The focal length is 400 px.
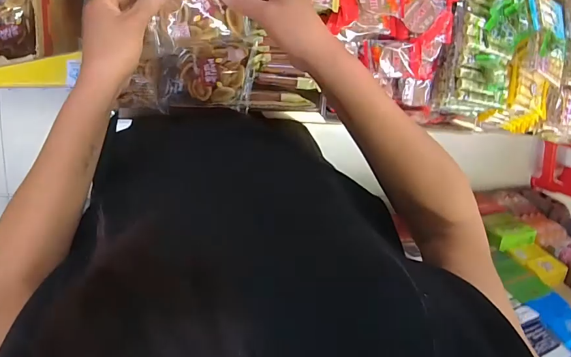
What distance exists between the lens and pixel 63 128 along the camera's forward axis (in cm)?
29.6

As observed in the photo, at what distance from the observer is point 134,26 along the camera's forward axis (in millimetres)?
316

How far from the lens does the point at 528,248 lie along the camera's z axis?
1.342 m

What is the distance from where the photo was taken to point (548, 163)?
5.991 feet

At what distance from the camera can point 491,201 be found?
170.9cm

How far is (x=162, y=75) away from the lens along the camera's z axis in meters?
0.438

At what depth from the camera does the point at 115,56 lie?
0.309 metres

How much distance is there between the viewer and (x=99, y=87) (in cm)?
30.6
